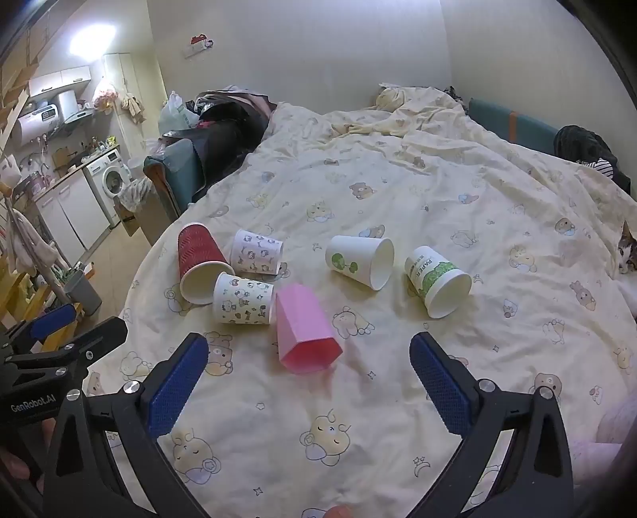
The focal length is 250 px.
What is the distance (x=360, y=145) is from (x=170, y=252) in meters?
0.77

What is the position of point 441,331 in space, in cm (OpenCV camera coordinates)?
(16.7, 8.4, 26.8)

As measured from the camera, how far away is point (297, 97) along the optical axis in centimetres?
137.3

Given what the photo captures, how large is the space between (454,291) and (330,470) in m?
0.24

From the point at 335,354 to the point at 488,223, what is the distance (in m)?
0.39

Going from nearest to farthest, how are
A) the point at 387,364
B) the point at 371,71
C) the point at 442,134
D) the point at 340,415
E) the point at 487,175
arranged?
the point at 340,415 → the point at 387,364 → the point at 487,175 → the point at 442,134 → the point at 371,71

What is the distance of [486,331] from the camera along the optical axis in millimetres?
244

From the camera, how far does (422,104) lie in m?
0.99

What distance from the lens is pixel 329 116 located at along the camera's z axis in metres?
1.20

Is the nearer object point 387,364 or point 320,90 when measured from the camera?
point 387,364

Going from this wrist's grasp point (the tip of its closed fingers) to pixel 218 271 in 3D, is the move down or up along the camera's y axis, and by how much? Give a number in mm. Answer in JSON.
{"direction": "up", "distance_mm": 27}

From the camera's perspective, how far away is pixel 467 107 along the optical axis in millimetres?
1093

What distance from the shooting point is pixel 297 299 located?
0.28 m

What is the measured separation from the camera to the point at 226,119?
3.274ft

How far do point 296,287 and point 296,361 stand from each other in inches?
3.65

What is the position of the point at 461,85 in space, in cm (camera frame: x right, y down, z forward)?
(103.3, -121.3, 107.6)

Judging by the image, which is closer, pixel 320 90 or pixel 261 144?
pixel 261 144

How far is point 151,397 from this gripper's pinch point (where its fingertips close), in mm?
88

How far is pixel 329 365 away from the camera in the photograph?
262 mm

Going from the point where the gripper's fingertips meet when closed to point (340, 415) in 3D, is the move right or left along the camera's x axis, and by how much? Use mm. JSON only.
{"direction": "right", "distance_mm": 31}

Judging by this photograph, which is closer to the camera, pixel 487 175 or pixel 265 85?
pixel 487 175

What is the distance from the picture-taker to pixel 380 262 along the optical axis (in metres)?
0.33

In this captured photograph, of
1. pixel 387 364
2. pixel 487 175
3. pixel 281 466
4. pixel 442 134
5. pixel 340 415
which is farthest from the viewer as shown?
pixel 442 134

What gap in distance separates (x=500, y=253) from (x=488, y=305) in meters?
0.12

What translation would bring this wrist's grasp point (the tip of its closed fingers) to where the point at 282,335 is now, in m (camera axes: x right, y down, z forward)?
(-0.029, 0.039, 0.125)

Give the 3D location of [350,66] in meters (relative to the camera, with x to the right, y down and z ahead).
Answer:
(0.277, -1.307, 1.212)

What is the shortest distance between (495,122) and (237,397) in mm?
1548
